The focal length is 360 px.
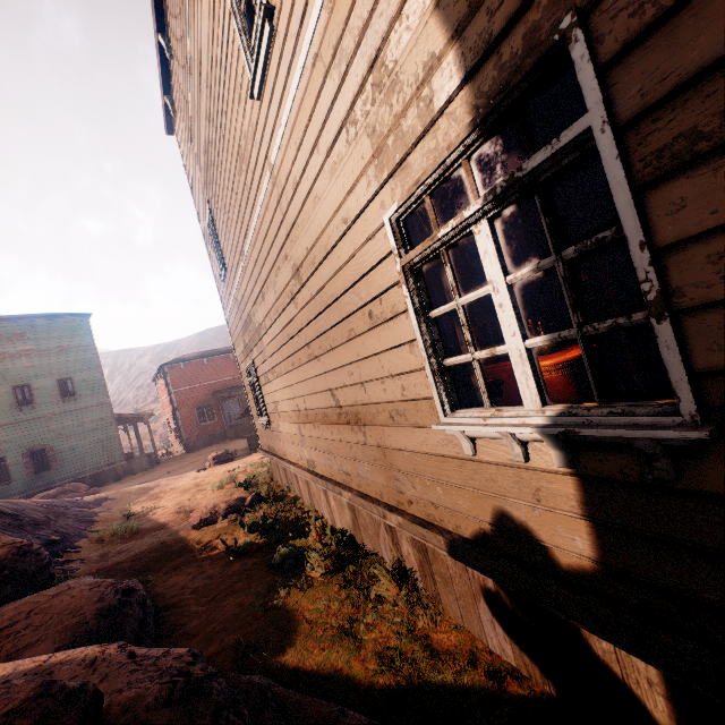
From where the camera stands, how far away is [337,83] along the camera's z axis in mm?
2660

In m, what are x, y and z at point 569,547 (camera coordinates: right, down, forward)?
(1.03, 0.93, 1.81)

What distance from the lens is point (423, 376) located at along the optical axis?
260 cm

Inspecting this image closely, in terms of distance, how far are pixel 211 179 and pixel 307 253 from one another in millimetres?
5445

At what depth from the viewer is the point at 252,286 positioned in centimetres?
673

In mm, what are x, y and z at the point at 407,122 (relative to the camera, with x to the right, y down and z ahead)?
(263, -1407, 2129)

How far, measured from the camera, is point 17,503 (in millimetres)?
10422

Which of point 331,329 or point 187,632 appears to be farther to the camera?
point 187,632

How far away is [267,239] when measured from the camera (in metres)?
5.17

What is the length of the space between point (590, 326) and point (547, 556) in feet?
4.21

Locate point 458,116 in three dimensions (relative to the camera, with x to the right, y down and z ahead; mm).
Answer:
(475, -1222, 1798)

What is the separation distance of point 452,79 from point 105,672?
152 inches

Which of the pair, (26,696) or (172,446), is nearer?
(26,696)

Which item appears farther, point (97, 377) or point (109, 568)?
point (97, 377)

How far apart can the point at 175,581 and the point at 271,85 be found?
6899 millimetres

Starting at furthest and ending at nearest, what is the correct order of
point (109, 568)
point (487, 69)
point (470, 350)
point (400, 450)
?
point (109, 568)
point (400, 450)
point (470, 350)
point (487, 69)

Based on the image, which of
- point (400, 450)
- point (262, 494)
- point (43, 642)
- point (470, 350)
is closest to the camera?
point (470, 350)

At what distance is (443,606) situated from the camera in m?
3.36

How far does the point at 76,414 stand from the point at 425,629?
1058 inches

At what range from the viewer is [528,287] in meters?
15.2

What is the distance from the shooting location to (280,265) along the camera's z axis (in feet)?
16.3

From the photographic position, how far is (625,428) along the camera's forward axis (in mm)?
1358

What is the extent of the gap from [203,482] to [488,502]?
1385cm
